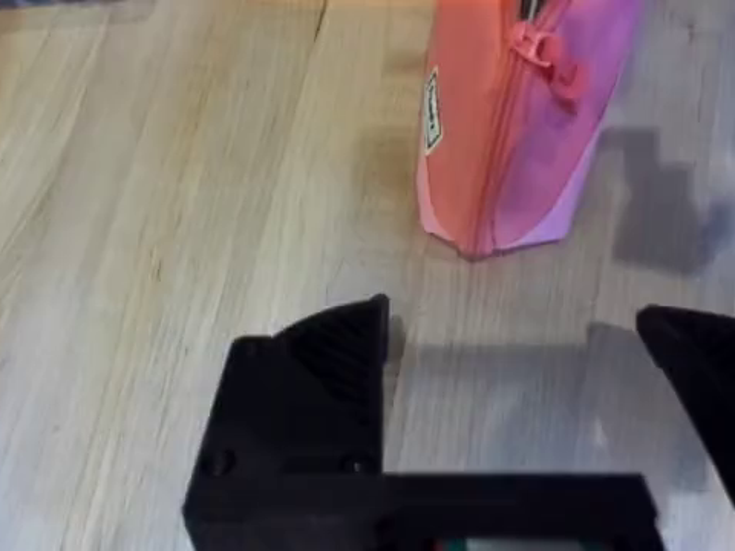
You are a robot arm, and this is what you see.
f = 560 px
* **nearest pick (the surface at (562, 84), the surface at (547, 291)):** the surface at (562, 84)
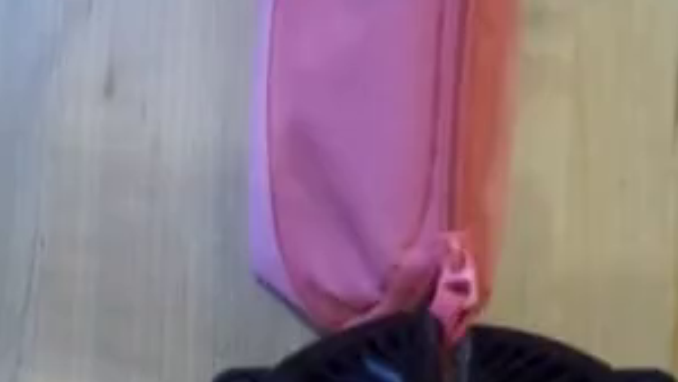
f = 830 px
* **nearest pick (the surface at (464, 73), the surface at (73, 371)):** the surface at (464, 73)
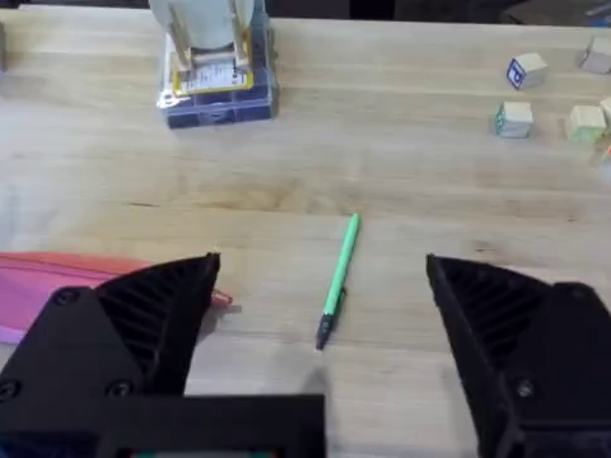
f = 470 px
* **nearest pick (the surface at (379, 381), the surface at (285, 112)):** the surface at (379, 381)
